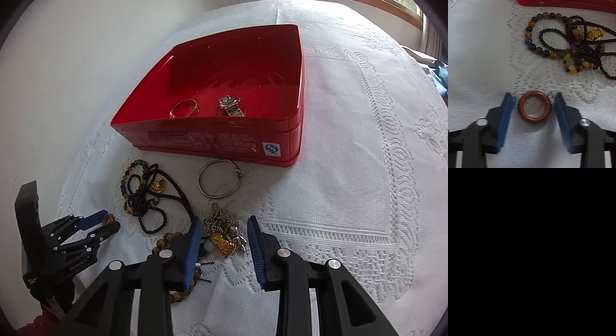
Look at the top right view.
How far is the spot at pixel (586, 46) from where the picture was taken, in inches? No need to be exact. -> 5 in
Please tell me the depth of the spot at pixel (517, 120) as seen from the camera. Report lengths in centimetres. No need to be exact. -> 12 cm
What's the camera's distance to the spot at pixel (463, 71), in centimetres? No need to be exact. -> 13 cm
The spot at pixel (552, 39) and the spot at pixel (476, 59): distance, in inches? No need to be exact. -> 3 in
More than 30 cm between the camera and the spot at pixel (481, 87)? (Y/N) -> N
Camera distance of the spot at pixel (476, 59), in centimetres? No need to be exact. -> 14 cm
